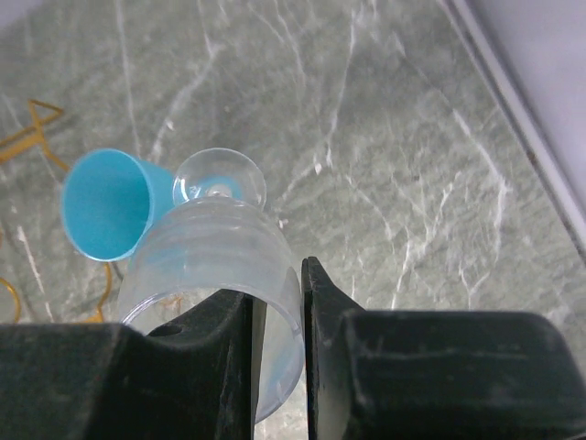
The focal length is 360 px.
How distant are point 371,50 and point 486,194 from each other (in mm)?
199

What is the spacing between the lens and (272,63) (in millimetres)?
421

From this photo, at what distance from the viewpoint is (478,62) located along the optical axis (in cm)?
37.8

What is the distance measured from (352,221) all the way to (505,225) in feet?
0.51

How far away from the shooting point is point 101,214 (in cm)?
30.3

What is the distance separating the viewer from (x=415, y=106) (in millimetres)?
385

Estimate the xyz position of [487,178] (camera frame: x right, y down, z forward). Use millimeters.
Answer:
(193, -40, 368)

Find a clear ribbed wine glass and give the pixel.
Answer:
[220,266]

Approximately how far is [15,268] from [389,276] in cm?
49.6

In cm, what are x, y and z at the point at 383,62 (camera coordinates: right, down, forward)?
(9.2, -17.0, 39.4)

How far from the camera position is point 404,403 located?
3.4 cm

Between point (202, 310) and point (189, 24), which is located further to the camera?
point (189, 24)

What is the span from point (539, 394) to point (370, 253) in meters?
0.36

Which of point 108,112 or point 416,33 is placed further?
point 108,112

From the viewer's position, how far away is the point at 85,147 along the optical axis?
1.544ft

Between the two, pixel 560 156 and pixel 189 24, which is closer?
pixel 560 156

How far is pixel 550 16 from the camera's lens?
30.7cm

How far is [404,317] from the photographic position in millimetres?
39
